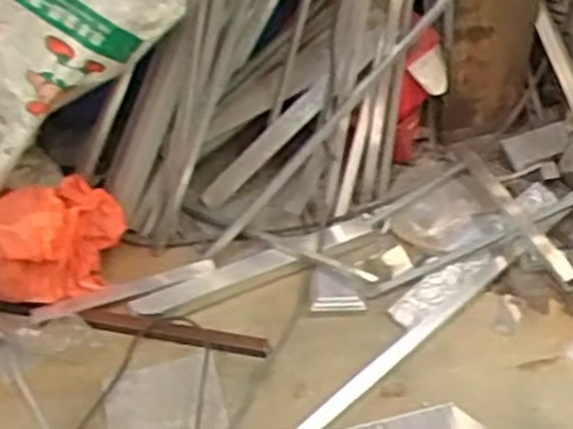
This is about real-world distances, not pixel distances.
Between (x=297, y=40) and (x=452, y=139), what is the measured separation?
0.38m

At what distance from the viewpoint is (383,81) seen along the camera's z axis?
5.204 feet

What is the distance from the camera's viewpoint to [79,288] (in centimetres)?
152.8

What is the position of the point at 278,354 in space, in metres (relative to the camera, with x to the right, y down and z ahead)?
(-0.014, 0.240, 1.457)

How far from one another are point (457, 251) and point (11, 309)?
0.82 m

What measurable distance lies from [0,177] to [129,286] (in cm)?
29.5

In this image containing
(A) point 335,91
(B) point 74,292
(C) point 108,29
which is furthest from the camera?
(A) point 335,91

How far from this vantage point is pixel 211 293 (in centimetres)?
154.8

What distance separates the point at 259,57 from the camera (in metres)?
1.76

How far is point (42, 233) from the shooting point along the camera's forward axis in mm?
1405

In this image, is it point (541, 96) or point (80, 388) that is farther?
point (541, 96)

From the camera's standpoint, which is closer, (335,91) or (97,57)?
(97,57)

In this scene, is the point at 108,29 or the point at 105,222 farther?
the point at 105,222

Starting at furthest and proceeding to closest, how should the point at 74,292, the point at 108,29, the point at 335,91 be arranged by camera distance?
the point at 335,91, the point at 74,292, the point at 108,29

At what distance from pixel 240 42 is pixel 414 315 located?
0.67m

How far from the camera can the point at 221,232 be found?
164.4cm

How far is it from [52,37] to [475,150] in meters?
0.85

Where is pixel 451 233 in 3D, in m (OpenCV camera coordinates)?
(0.310, 0.036, 1.592)

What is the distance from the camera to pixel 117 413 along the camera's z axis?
4.536 feet

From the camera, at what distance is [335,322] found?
4.877 ft

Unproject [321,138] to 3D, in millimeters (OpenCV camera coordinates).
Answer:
(66, -142, 1582)

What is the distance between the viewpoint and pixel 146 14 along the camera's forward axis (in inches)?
54.26

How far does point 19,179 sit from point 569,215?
1.05m
